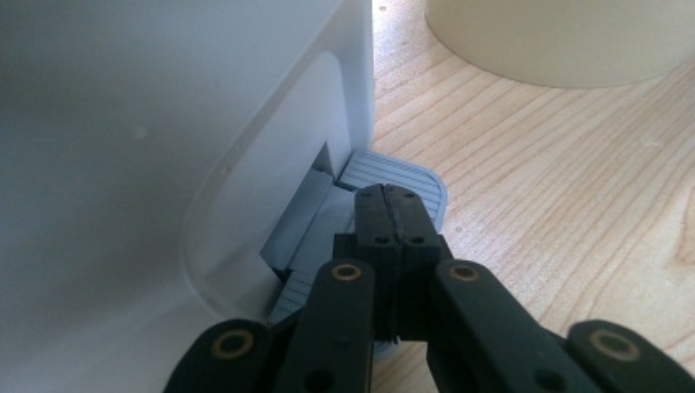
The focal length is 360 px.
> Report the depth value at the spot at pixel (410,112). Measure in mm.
165 millimetres
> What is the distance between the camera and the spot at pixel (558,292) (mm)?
115 millimetres
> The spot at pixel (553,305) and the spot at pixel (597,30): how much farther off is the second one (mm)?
24 millimetres
